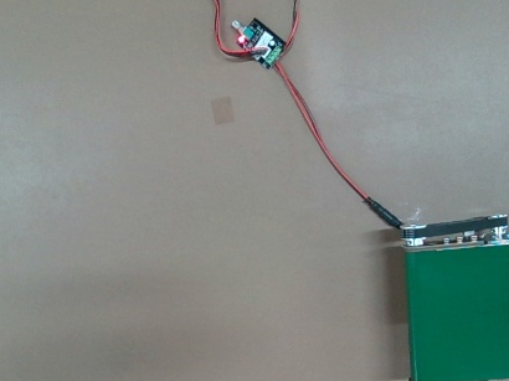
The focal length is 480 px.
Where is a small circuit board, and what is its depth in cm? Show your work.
Position in the image: (257, 36)
Edges: (235, 21), (279, 58)
Size in pixels = √((279 - 235)² + (58 - 21)²) = 57 px
Physical size ≈ 6.6 cm
Depth = focal length · physical size / size in pixels = 480 · 6.6 / 57 = 55.6 cm
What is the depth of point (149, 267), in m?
0.603
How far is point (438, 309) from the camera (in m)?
0.517
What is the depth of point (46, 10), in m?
0.568
